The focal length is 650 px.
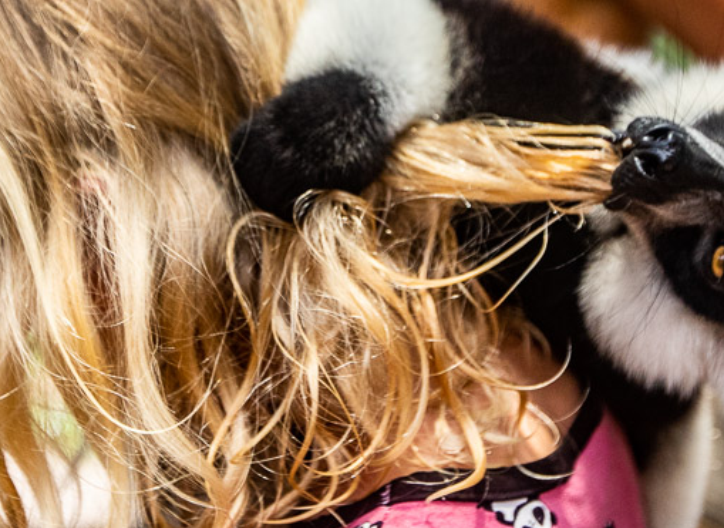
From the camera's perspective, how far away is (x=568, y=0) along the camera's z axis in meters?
0.78

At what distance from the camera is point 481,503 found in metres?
0.42

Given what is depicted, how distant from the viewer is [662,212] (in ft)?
1.35

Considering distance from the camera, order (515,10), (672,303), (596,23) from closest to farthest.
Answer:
(672,303) < (515,10) < (596,23)

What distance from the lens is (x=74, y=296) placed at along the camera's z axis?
1.50 ft

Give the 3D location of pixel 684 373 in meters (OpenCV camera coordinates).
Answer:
(0.22, 0.08, 0.45)

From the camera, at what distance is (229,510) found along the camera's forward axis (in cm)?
46

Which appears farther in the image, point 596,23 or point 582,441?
point 596,23

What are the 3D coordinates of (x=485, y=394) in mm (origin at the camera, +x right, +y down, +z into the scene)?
(89, 94, 470)

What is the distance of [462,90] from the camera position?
478 millimetres

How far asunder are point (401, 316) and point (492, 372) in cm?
8

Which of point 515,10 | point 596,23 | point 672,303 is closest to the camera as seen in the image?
point 672,303

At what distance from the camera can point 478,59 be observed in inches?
18.9

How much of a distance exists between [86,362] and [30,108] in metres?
0.19

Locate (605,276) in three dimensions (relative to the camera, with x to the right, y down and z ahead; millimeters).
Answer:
(169, 9, 459)

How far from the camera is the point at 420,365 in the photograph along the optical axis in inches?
18.1

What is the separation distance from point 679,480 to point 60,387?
527 mm

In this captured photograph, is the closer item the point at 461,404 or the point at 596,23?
the point at 461,404

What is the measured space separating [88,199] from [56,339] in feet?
0.35

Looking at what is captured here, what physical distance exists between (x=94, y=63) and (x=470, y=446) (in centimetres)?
37

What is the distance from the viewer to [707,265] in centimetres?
41

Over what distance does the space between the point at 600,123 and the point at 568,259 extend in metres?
0.11
